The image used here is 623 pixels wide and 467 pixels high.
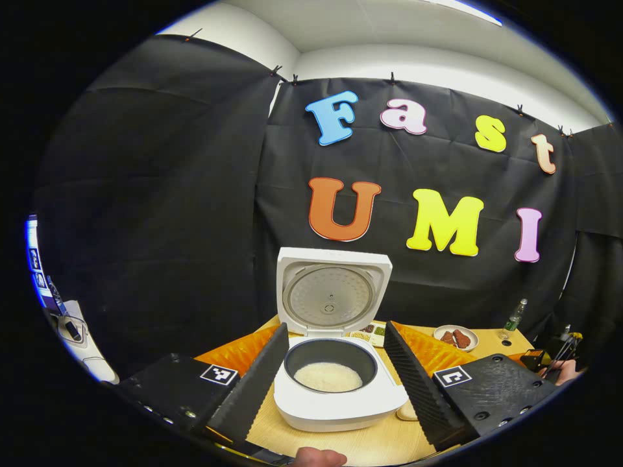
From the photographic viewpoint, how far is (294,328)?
44.6 centimetres

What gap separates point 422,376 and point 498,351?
29.96 inches

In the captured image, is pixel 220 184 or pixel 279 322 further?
pixel 220 184

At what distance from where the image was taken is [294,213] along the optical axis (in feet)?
3.04

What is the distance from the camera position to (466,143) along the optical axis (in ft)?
2.15

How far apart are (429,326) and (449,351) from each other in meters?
0.89

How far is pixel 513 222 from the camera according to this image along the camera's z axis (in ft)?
1.87

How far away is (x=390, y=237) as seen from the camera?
0.81 m

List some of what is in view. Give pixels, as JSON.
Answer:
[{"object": "wooden table", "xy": [352, 444]}, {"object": "white rice cooker", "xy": [336, 395]}]

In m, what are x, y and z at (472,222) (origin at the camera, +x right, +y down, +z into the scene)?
(0.684, -0.061, 0.690)

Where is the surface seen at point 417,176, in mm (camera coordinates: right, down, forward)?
(443, -281, 769)

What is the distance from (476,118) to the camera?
60.5 centimetres

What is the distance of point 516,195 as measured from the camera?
552 millimetres

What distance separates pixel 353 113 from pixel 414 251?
785mm

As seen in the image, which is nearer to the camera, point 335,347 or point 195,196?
point 335,347

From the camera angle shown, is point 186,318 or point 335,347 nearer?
point 335,347

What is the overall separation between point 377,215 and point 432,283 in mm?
413

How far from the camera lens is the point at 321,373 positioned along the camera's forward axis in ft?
1.31
